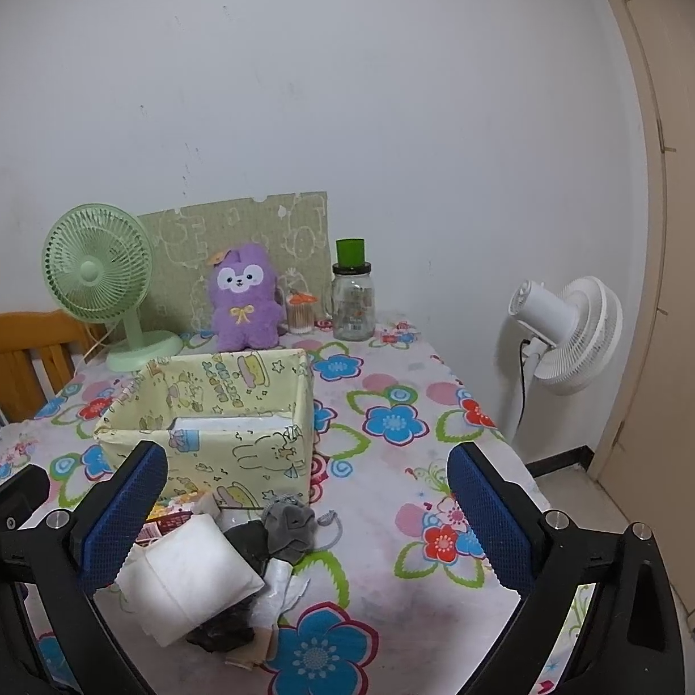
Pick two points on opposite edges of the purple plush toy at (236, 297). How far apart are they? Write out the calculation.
Real size ~ 12.6 cm
Endpoints: (210, 301), (274, 293)
Size in pixels = sqrt((274 - 210)**2 + (301 - 293)**2) = 64 px
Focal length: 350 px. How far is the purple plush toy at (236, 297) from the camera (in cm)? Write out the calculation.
Depth = focal length * real size / size in pixels = 350 * 12.6 / 64 = 68.9 cm
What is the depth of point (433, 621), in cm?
18.2
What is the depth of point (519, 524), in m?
0.064
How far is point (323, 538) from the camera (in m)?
0.271
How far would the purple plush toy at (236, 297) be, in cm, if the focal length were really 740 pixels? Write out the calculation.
Depth = focal length * real size / size in pixels = 740 * 12.6 / 64 = 145.7 cm
